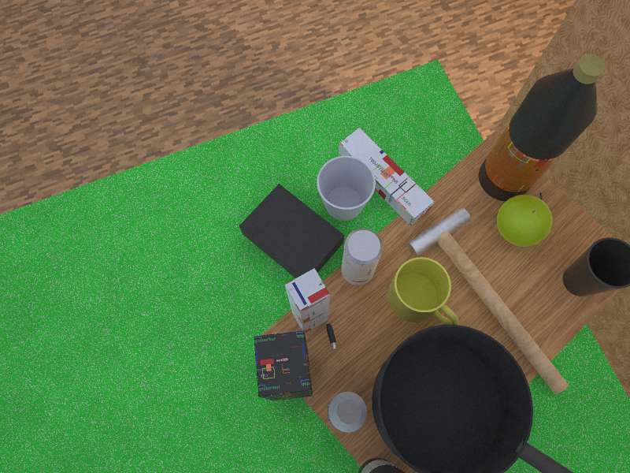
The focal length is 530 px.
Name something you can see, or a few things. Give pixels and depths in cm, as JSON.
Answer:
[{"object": "box", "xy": [283, 366], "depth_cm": 62.2}, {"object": "can", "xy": [361, 256], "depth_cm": 73.3}]

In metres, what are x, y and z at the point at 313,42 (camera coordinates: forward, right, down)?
(1.881, -0.004, -0.682)

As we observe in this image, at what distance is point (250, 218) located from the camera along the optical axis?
2.792 feet

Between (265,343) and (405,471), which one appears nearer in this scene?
(265,343)

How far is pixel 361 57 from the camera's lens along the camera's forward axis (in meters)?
1.860

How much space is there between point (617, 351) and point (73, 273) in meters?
1.236

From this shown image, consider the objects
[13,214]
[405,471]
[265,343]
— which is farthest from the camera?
[13,214]

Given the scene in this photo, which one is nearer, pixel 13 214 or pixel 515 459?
pixel 515 459

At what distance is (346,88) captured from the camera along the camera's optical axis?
1.821 m

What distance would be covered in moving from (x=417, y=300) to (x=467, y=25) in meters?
1.408

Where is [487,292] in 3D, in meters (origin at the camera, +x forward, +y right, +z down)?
(0.826, 0.268, 0.086)

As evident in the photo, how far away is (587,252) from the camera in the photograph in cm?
76.0

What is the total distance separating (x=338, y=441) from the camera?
0.785 m

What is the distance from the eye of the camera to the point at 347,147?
892 millimetres

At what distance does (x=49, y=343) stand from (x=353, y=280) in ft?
1.594

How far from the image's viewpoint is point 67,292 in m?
0.859

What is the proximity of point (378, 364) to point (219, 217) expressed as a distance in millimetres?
353

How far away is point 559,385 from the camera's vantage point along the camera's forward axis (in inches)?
30.77
